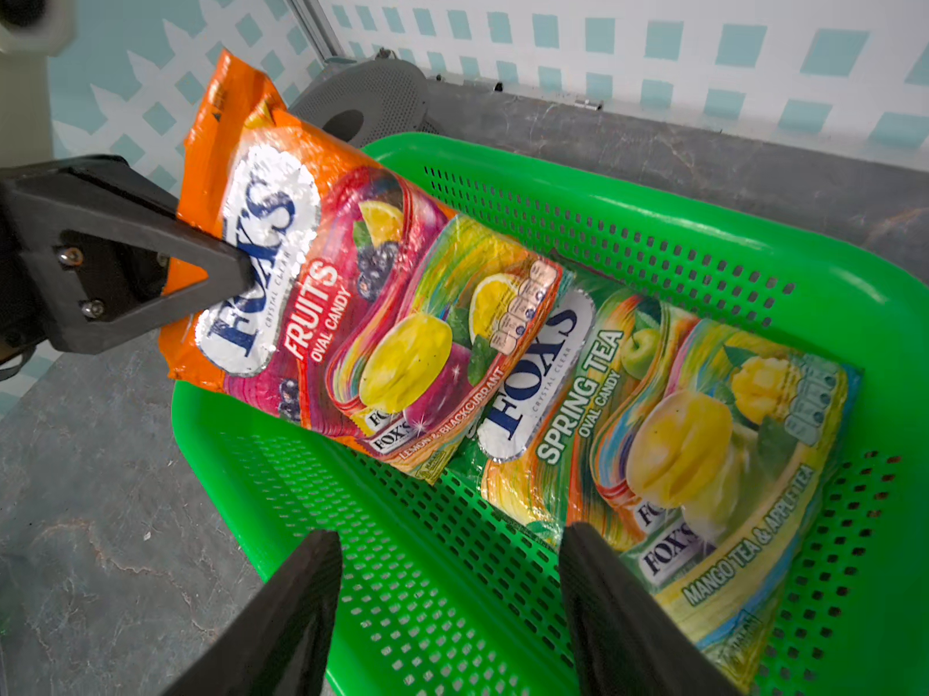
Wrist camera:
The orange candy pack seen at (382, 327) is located 9.9 cm from the end effector's fingertips.
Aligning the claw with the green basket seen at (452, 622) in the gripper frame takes 0.0 cm to the right and 13.4 cm down.
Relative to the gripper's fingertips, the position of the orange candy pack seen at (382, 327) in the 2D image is higher.
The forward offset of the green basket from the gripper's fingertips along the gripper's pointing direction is 6.2 cm.
